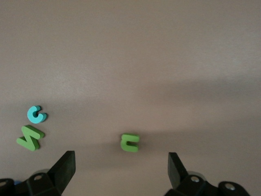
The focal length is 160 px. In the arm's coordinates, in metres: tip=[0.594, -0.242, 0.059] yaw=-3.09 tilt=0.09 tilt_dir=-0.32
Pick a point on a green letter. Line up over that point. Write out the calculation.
Green letter: at (130, 144)
Spot straight below the gripper: (128, 141)
Gap right in the picture ≈ 0.003 m
Gap up in the picture ≈ -0.006 m
Picture right, in the arm's axes = (cos(yaw), sin(yaw)) = (cos(-3.09), sin(-3.09)) = (-0.999, -0.052)
Picture up, in the arm's axes = (-sin(yaw), cos(yaw)) = (0.052, -0.999)
Move = gap right × picture right + gap up × picture up = 0.003 × (-0.999, -0.052) + (-0.006) × (0.052, -0.999) = (-0.003, 0.006) m
Goal = tip + move = (0.594, -0.242) + (-0.003, 0.006) = (0.591, -0.236) m
Distance to move = √((-0.003)² + 0.006²) = 0.007 m
Lined up before moving (within 0.02 m)? 0.007 < 0.02, so yes
